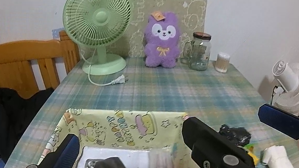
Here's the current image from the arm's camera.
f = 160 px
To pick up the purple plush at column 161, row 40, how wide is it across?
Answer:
It measures about 13.6 cm.
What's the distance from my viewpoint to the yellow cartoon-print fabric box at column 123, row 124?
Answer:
24.9 cm.
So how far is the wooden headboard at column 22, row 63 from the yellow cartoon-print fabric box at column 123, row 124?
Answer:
Looks like 76.2 cm.
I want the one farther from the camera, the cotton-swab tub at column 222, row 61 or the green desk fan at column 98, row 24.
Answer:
The cotton-swab tub, it's more distant.
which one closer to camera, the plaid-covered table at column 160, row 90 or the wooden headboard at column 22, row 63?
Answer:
Looks like the plaid-covered table.
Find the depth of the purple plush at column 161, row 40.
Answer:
The purple plush at column 161, row 40 sits about 55.8 cm away.
